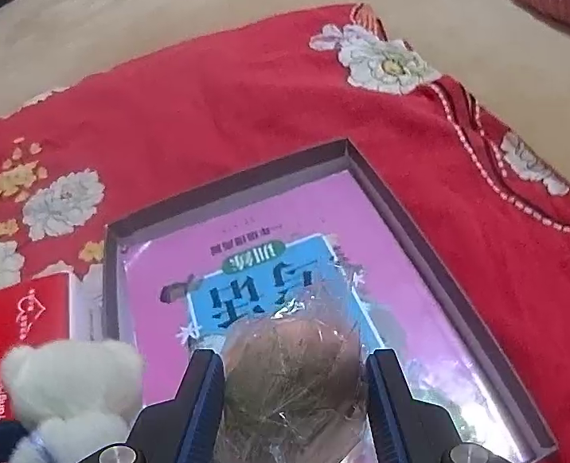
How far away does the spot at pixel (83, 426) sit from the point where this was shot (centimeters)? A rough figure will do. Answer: That's 16cm.
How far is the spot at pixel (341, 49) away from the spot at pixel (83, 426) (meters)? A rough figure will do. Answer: It's about 0.50m.
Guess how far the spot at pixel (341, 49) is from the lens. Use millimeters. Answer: Depth: 551mm.
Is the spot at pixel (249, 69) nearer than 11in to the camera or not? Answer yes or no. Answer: no
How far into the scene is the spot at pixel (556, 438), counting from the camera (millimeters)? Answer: 230mm, roughly.
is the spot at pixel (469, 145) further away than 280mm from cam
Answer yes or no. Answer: yes
